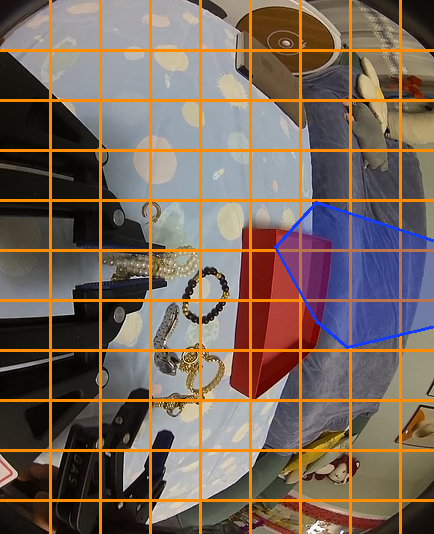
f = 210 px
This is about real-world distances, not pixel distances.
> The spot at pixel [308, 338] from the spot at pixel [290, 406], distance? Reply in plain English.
My estimate is 70.3 cm.
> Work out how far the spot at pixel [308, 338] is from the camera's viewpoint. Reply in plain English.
Roughly 41.7 cm from the viewpoint.
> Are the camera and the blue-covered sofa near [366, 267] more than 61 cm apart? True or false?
True
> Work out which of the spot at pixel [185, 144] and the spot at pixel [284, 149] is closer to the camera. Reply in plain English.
That's the spot at pixel [185, 144].
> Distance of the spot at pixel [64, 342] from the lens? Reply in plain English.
Close to 4.8 cm.
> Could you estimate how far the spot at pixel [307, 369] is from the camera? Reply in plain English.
About 79.0 cm.
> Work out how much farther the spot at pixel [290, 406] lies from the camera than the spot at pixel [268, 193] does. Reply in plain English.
Approximately 53.9 cm.
